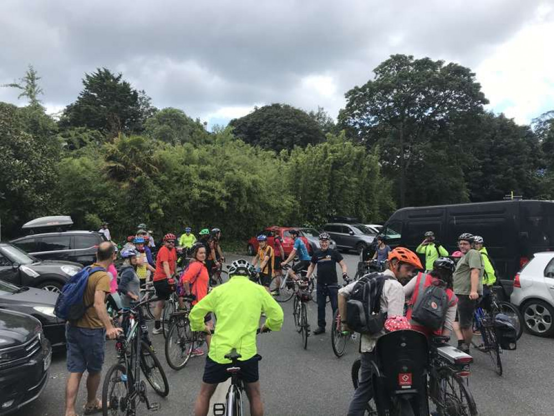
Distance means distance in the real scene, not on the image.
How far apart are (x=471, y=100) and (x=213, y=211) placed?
25.2m

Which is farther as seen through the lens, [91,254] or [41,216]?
[41,216]

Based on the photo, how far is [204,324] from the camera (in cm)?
328

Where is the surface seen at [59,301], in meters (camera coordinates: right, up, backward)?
(-2.08, -0.90, -3.66)

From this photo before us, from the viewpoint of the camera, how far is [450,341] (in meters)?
6.38

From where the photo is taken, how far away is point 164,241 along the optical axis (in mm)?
7281

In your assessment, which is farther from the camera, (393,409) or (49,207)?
(49,207)

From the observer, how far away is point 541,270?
6.76 meters

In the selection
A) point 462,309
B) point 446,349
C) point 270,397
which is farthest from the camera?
point 462,309

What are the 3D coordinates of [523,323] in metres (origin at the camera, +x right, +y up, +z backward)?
(4.40, -2.06, -6.83)

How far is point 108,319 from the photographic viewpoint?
3604 millimetres

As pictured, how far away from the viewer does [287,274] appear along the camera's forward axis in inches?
362

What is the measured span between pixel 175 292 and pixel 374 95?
104 feet

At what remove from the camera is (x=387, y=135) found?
34906mm

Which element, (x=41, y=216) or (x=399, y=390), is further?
(x=41, y=216)

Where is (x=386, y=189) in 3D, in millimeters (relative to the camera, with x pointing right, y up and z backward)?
(8773, 1484, -30500)

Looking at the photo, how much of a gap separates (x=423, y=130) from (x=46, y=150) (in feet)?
98.0

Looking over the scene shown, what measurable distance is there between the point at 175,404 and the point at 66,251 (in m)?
8.55

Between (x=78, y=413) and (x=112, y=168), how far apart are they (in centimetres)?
1496

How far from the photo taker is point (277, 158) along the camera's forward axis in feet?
92.9

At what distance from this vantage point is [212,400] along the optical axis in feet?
14.6

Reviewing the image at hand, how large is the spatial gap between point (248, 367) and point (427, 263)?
6.50 meters

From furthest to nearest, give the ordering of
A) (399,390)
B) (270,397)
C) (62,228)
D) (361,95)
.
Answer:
(361,95) > (62,228) > (270,397) > (399,390)
